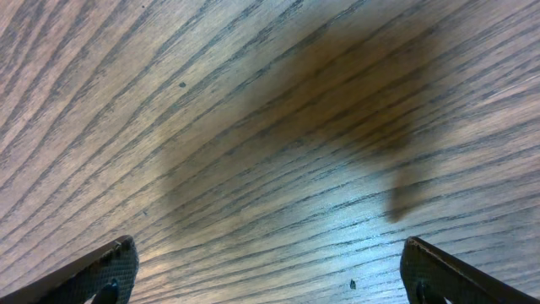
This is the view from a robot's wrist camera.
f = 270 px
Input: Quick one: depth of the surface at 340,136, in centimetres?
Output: I'd estimate 9.9 centimetres.
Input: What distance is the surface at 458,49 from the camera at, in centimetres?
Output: That's 8.2 centimetres.
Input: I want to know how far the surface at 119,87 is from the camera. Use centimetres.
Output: Its depth is about 10.8 centimetres.
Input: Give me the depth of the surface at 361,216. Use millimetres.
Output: About 109 millimetres.
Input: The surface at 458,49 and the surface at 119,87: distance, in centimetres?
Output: That's roughly 11.9 centimetres.
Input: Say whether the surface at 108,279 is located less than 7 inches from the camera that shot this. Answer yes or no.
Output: Yes.
